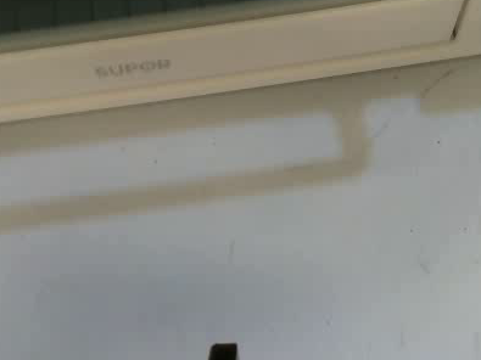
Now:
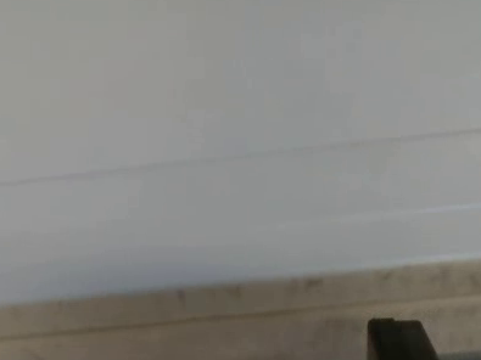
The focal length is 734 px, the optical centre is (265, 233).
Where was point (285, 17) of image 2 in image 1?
out of view
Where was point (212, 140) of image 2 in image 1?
out of view
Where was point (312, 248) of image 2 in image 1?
out of view
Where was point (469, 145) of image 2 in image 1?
out of view
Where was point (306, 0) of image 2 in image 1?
out of view
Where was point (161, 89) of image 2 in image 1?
out of view
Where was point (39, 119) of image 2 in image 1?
out of view
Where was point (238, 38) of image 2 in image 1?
out of view
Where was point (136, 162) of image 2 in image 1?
out of view
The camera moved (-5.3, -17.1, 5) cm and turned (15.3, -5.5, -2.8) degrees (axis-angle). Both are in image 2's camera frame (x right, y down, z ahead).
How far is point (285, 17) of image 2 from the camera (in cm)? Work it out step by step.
Same point in image 1: out of view, so can't triangulate
Depth by eye ≈ 32.5 cm
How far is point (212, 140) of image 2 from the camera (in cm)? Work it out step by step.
Same point in image 1: out of view, so can't triangulate
Depth by eye ≈ 27.6 cm
